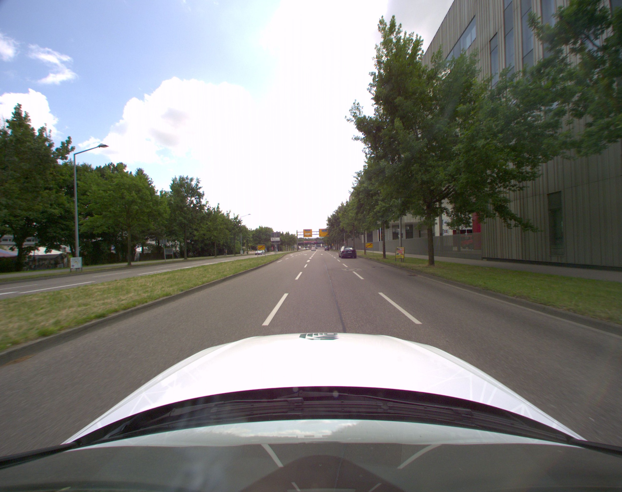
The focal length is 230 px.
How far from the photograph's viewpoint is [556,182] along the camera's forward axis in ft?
42.0

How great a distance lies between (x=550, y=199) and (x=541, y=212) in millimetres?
826

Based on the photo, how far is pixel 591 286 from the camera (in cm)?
707

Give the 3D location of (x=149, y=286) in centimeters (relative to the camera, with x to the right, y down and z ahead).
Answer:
(-554, 139, 777)

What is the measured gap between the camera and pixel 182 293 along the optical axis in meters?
7.09

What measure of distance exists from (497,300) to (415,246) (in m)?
27.2

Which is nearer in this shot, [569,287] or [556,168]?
[569,287]

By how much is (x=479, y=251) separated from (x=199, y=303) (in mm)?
21084

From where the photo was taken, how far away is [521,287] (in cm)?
676

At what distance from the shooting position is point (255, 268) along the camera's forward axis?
49.8ft

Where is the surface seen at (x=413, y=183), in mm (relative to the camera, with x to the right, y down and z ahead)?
(4352, -2684, 10370)

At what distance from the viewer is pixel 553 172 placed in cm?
1290

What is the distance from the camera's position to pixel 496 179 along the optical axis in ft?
44.2

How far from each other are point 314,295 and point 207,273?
21.5ft

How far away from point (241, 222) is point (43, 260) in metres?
31.4

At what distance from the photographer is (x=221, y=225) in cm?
4440

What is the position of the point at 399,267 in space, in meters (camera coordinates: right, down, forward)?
(5.22, 1.40, 14.39)

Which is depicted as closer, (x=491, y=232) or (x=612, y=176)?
(x=612, y=176)

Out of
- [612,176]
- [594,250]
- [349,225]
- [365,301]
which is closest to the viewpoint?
[365,301]

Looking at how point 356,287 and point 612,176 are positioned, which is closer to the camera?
point 356,287

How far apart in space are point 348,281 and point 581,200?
12625 millimetres

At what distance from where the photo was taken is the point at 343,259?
971 inches

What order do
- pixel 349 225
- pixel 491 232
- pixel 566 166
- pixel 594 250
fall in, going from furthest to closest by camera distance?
pixel 349 225 > pixel 491 232 > pixel 566 166 > pixel 594 250
